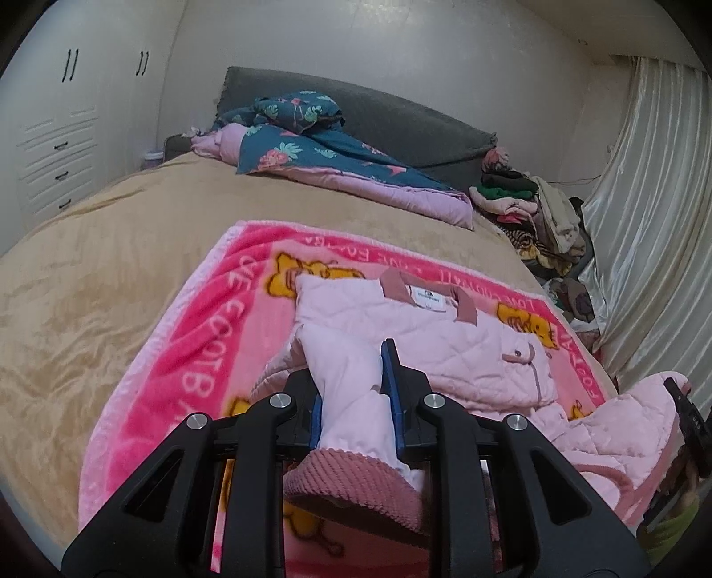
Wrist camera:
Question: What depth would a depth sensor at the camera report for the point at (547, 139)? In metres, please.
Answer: 1.85 m

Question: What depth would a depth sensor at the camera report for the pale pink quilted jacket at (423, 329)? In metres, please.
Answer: 0.41 m

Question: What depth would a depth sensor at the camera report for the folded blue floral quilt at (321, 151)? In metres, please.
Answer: 1.21 m

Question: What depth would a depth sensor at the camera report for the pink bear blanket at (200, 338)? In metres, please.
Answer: 0.36 m

